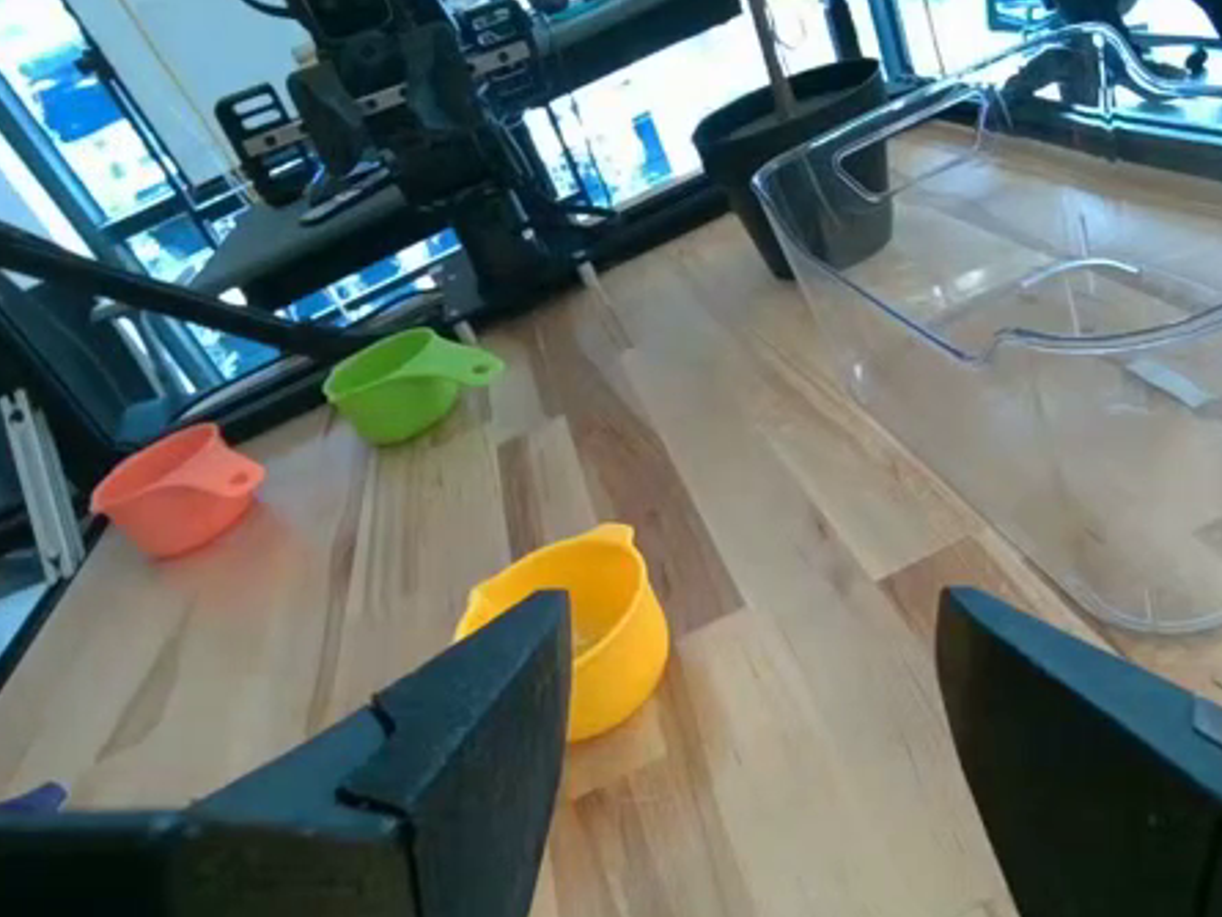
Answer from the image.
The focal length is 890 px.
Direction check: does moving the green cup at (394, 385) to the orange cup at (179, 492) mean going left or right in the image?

Left

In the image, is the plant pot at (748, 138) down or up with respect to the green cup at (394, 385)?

Up

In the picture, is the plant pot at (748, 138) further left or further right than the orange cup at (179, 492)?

Right

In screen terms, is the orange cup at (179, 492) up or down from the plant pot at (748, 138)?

Down

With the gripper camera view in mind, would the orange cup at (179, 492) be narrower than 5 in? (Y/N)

Y

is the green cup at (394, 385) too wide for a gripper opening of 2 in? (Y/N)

Y

